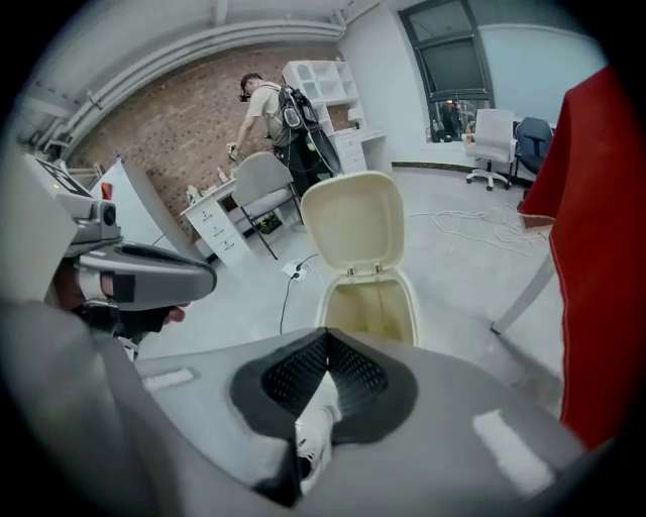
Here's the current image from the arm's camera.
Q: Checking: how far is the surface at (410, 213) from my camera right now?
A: 46.3 inches or so.
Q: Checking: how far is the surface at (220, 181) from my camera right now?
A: 61.2 inches or so.
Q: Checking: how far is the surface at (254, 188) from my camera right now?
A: 37.1 inches or so.
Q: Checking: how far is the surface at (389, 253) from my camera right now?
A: 12.6 inches or so.
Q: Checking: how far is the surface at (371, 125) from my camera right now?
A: 80.4 inches or so.
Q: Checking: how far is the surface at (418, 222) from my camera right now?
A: 41.5 inches or so.
